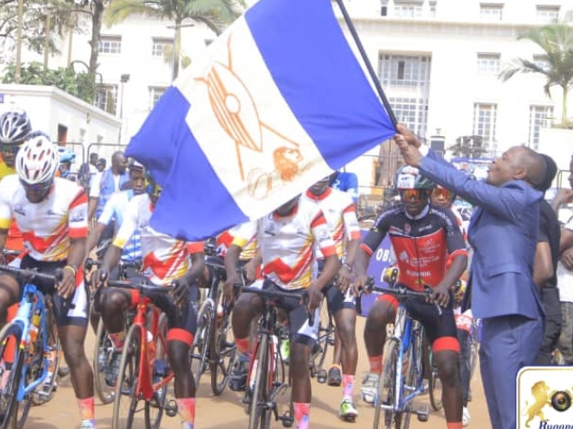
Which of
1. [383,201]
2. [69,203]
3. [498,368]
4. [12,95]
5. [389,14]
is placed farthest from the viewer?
[389,14]

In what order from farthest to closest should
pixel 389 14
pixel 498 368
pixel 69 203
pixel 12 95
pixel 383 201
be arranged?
pixel 389 14, pixel 12 95, pixel 383 201, pixel 69 203, pixel 498 368

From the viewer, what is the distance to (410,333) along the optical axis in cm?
872

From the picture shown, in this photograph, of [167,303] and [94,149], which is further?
[94,149]

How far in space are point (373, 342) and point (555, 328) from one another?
1.85m

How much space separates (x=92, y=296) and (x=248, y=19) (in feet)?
9.10

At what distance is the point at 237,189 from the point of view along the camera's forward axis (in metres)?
7.67

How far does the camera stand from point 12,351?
7.79 m

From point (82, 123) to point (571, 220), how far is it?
1436 inches

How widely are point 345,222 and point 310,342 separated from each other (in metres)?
2.93

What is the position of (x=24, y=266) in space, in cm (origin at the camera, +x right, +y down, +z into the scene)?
(-186, 37, 842)

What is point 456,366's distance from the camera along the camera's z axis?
8524mm

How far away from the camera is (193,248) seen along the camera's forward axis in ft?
28.9

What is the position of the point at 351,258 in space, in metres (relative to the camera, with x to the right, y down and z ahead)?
(0.56, 0.38, 10.52)

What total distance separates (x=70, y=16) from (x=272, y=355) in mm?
43873

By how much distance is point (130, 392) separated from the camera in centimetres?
822

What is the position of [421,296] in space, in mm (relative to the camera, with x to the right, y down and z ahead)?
(928, 561, 8349)

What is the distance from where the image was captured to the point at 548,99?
6419 centimetres

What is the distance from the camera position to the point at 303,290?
27.8 ft

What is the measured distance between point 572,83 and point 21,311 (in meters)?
47.8

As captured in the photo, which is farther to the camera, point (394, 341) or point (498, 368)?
point (394, 341)

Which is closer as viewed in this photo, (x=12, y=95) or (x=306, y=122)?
(x=306, y=122)

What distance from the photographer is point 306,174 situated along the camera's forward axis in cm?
761
